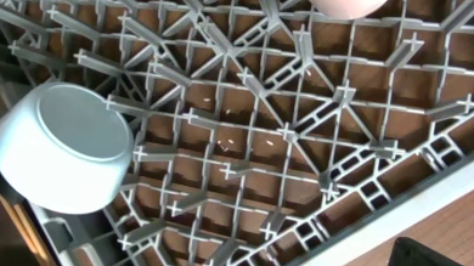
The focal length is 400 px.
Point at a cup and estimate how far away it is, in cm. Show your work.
Position in the image: (62, 141)
Endpoints: (18, 102), (113, 197)
Size in pixels = √((113 - 18)² + (197 - 102)²) = 134 px
Physical size ≈ 10.7 cm
Distance from the camera = focal length · physical size / size in pixels = 400 · 10.7 / 134 = 31.9 cm
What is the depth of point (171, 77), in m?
0.387
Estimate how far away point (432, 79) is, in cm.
33.0
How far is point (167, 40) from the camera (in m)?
0.408
